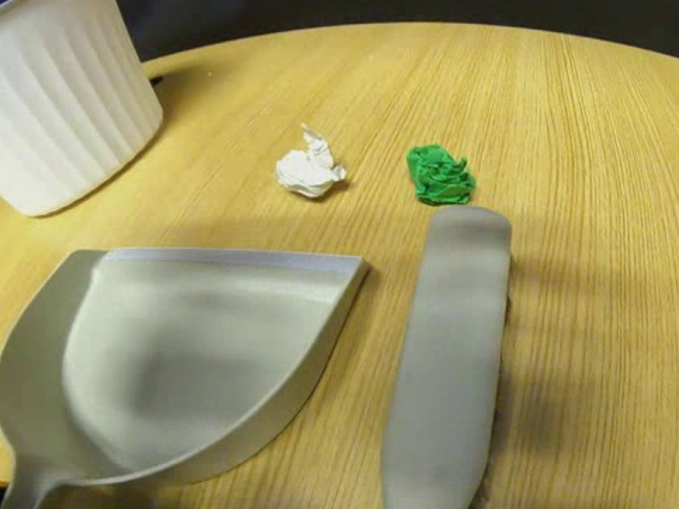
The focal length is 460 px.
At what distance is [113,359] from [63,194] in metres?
0.18

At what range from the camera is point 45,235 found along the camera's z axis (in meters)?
0.33

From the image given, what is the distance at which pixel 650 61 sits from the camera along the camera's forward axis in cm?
35.1

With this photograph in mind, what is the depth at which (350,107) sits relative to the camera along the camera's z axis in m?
0.34

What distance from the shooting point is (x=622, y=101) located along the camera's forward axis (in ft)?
0.99

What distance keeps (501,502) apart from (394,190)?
196mm

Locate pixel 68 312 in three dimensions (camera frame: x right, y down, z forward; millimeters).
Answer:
(-161, 27, 230)

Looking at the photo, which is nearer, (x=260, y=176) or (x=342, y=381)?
(x=342, y=381)

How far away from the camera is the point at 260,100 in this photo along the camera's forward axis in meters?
0.39

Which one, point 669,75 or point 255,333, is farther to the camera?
point 669,75

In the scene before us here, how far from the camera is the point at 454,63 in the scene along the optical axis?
1.229 ft

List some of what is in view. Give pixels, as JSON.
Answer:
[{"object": "small grey broom", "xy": [432, 409]}]

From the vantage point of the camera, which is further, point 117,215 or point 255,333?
point 117,215

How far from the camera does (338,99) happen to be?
0.36m

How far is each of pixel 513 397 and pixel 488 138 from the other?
198 mm

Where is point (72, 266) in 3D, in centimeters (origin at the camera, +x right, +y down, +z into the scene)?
(-15.9, -0.3, 23.6)

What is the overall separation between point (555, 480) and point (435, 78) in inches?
13.85

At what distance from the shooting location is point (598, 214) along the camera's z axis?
22.1cm
